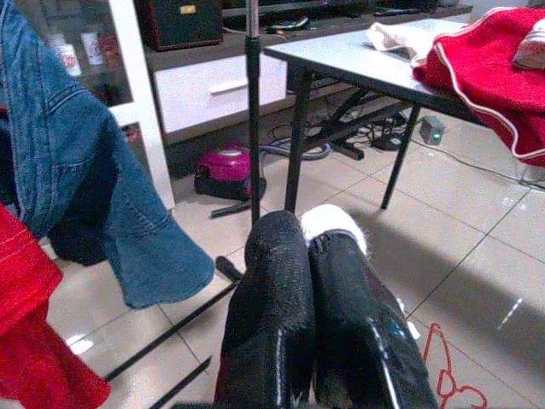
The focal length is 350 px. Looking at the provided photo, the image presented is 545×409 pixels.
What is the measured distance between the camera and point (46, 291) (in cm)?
36.1

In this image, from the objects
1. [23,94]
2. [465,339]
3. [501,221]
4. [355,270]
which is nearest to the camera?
[355,270]

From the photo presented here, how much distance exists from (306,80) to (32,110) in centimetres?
52.0

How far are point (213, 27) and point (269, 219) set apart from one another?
46.11 inches

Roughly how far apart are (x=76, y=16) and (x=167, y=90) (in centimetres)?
28.2

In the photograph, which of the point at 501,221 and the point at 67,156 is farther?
the point at 501,221

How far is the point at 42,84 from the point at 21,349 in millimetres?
302

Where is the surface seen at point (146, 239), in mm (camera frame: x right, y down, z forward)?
(-165, 46, 456)

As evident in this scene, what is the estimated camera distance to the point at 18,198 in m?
0.392

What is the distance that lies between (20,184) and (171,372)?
0.656 m

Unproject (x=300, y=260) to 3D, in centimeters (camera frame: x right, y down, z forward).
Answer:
(0.6, 1.1, 7.1)

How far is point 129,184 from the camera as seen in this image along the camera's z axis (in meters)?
0.415

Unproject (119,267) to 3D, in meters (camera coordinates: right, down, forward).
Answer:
(-0.224, 0.093, 0.509)

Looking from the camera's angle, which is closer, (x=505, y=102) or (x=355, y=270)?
(x=355, y=270)

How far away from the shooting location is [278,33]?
125.3cm

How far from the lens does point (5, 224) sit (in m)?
0.328

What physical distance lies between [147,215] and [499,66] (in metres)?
0.530

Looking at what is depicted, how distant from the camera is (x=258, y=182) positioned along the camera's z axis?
81.8 cm

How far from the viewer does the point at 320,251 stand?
0.249ft

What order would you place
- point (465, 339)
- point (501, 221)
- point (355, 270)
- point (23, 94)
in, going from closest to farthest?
1. point (355, 270)
2. point (23, 94)
3. point (465, 339)
4. point (501, 221)

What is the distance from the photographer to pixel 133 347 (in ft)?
2.938

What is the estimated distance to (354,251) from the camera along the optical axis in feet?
0.244
